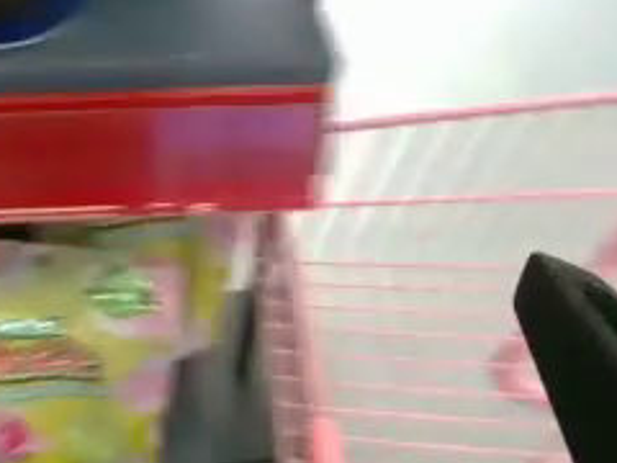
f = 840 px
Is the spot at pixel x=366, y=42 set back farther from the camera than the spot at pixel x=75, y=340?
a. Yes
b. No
a. Yes
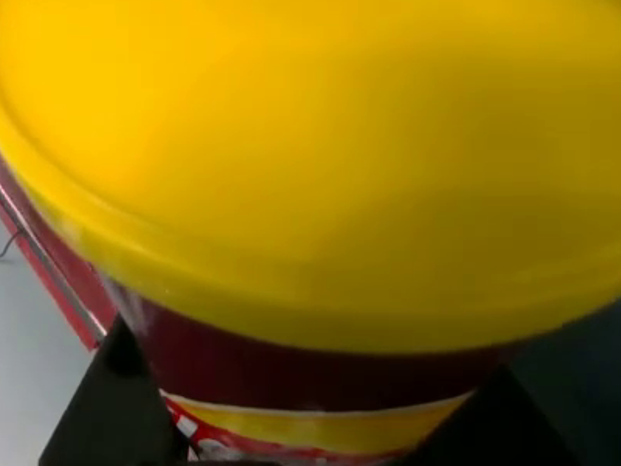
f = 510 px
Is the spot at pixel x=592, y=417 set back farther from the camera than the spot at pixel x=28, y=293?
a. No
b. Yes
a. No
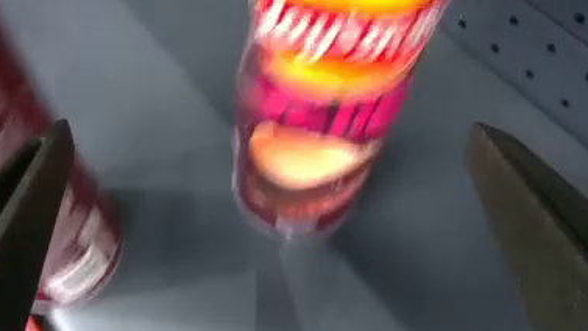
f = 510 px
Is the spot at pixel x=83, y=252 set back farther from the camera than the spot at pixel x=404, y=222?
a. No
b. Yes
a. No
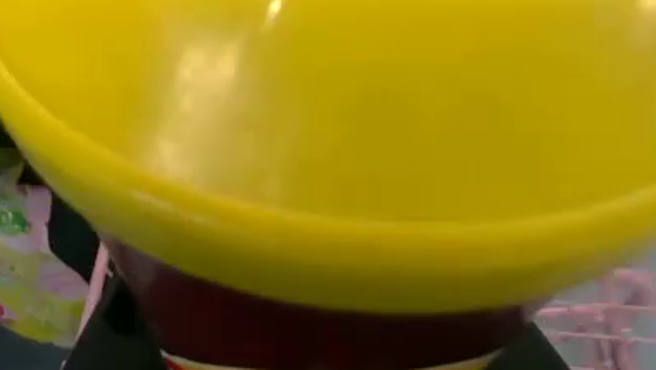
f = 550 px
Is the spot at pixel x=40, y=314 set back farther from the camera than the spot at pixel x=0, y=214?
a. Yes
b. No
a. Yes
